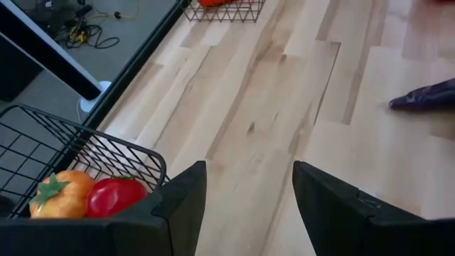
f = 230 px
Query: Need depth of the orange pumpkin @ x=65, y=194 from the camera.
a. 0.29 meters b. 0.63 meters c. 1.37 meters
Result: a
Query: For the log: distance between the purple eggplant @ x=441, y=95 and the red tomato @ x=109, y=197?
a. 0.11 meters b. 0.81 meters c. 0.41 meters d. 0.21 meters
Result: c
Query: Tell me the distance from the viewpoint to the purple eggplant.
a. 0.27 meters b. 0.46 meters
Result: a
